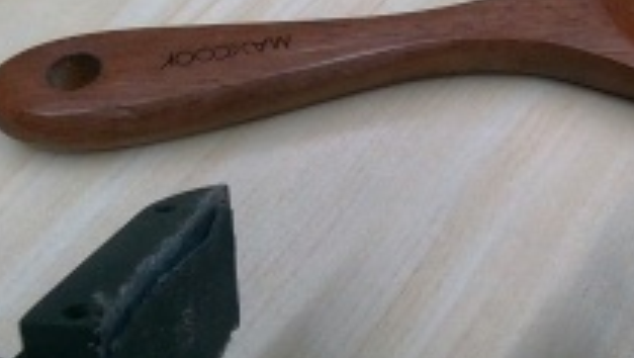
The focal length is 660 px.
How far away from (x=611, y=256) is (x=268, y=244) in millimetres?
67

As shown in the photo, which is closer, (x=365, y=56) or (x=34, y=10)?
(x=365, y=56)

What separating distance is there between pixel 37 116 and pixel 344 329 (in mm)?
69

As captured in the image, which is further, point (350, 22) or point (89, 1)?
point (89, 1)

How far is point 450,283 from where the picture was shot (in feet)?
0.405

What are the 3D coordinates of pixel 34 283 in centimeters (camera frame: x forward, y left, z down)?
(12.9, 5.0, 1.9)

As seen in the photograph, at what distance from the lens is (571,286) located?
12.1cm

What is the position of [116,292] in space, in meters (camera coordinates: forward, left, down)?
(0.071, 0.020, 0.011)

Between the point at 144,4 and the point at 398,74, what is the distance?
62mm

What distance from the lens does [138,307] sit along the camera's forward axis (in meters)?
0.072

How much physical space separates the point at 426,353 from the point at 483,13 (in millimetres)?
71

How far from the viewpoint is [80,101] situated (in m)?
0.132

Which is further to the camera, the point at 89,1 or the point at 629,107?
the point at 89,1

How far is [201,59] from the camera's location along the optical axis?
0.440 ft

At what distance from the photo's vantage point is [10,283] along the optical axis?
130mm

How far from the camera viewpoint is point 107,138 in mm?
135

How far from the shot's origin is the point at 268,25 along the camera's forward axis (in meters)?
0.138

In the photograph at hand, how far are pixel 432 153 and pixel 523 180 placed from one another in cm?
2.0

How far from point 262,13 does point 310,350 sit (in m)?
0.079

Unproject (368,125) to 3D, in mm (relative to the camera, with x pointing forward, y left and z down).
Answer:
(141, -11, -11)

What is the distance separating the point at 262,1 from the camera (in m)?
0.158
